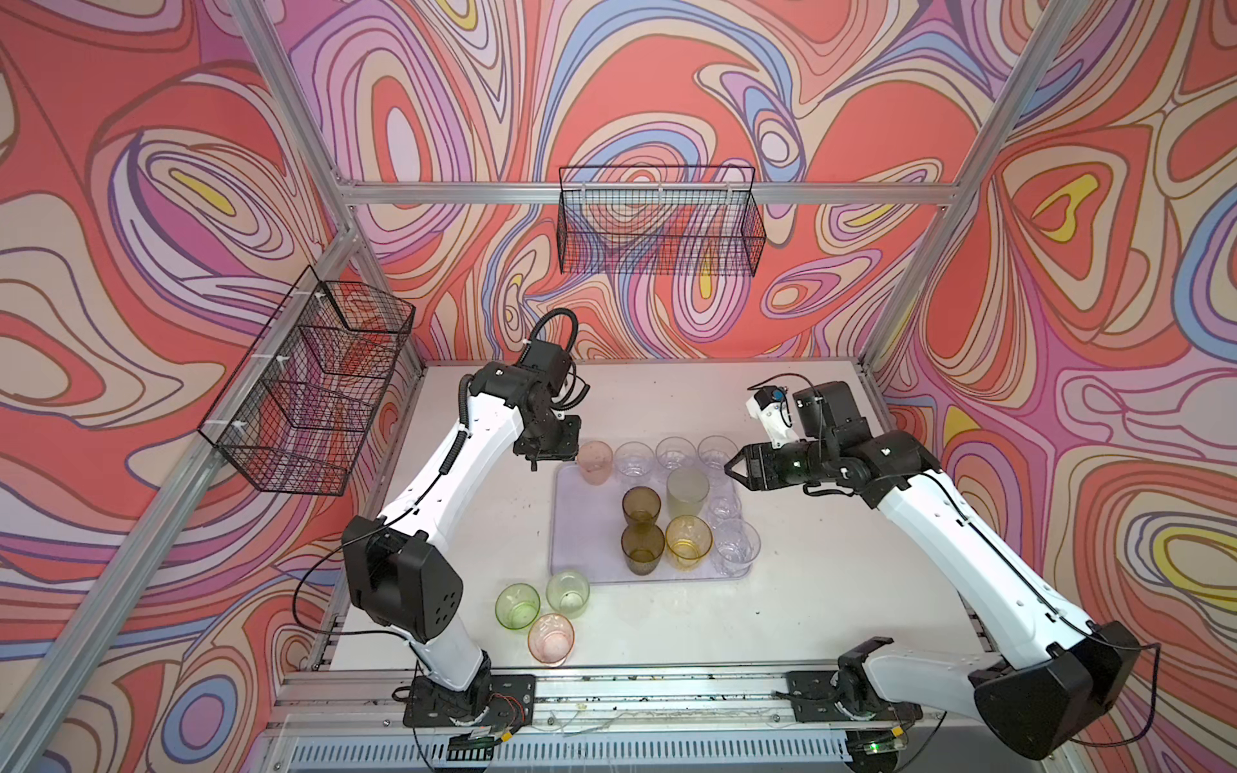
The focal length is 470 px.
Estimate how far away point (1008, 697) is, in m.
0.425
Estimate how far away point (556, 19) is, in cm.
73.7
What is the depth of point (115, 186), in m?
0.523
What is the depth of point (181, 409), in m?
0.597
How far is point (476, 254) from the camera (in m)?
1.033
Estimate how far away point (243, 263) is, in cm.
69.8
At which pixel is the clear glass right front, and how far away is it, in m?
(737, 544), 0.915 m
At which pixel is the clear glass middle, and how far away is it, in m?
(634, 460), 0.993 m
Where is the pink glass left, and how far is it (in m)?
(551, 638), 0.810 m
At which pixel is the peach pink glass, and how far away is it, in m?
(594, 458), 1.006 m
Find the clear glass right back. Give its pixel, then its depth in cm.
(712, 451), 98.6 cm
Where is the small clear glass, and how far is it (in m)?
(724, 506), 0.931 m
